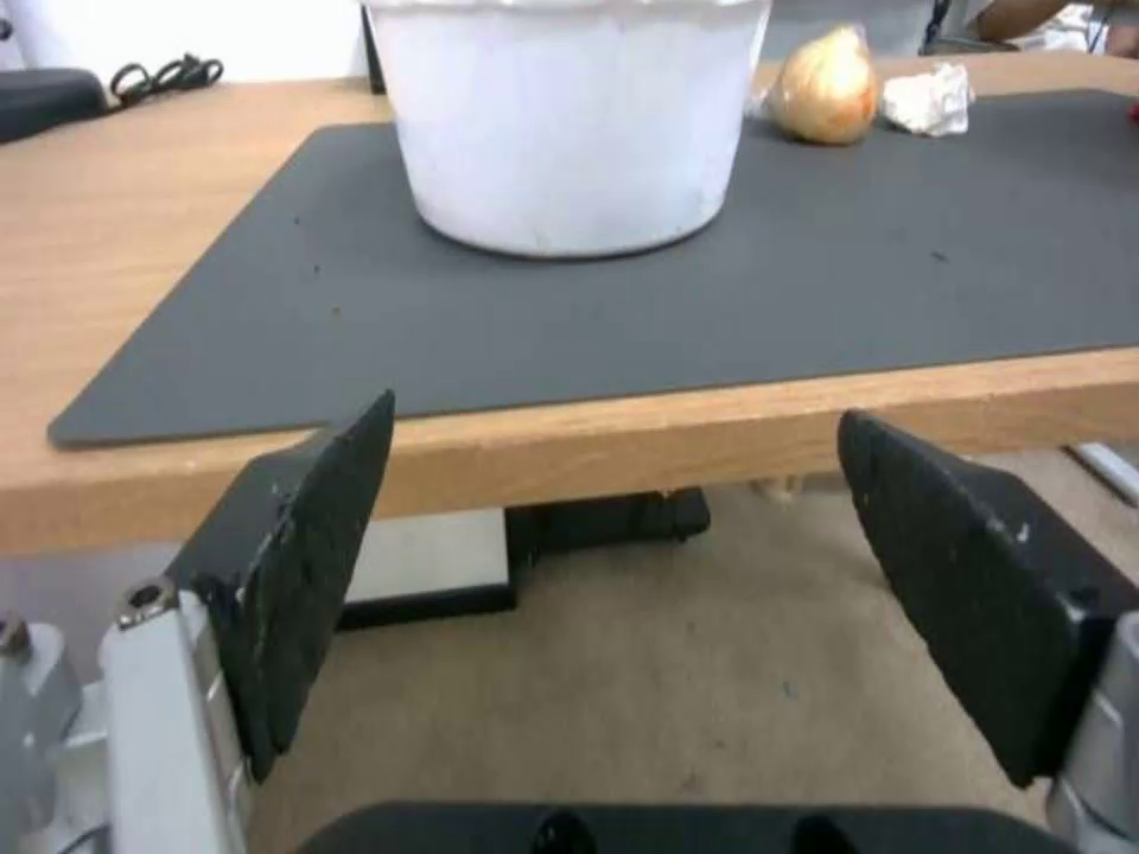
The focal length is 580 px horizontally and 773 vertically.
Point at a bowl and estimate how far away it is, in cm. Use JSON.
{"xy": [568, 118], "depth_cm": 24.8}
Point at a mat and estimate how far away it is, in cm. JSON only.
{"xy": [832, 273], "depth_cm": 27.7}
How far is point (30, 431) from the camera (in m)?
0.199
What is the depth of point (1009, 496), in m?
0.088
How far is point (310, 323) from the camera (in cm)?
24.7
